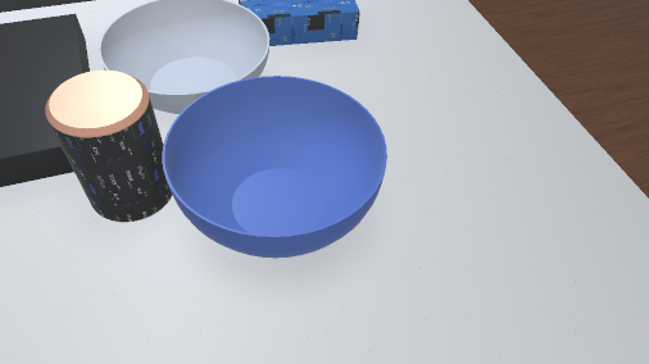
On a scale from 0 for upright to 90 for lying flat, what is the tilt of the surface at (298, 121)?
approx. 33°

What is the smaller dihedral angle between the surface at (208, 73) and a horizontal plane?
approx. 0°

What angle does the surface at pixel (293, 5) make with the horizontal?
approx. 0°

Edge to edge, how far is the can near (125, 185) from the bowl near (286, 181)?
approx. 8 mm

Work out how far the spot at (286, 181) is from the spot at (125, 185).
approx. 144 mm

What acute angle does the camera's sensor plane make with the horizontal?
approx. 41°

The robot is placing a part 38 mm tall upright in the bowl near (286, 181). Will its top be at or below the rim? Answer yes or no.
yes

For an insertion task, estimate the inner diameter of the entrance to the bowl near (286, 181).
approx. 174 mm

